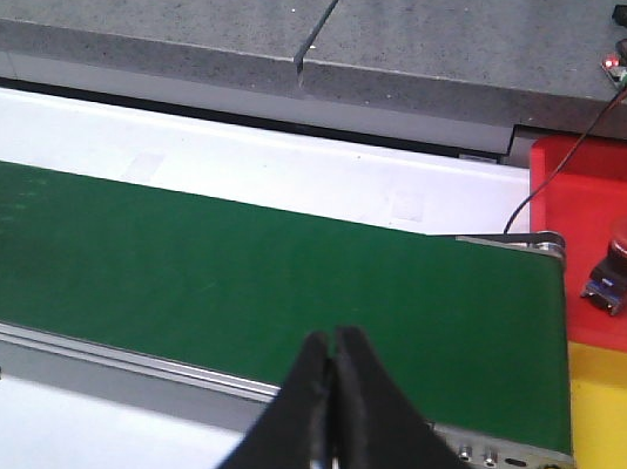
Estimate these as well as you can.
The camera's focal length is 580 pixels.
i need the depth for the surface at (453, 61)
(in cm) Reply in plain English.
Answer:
The distance from the camera to the surface at (453, 61) is 56.6 cm.
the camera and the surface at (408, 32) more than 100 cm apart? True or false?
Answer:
false
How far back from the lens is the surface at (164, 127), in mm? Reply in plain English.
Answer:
The camera sees the surface at (164, 127) at a depth of 654 mm.
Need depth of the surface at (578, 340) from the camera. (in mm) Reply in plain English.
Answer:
The range from the camera to the surface at (578, 340) is 412 mm.
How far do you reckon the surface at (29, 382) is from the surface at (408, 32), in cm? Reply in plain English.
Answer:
A straight line from the surface at (29, 382) to the surface at (408, 32) would be 48.0 cm long.
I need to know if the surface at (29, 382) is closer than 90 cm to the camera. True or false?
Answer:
true
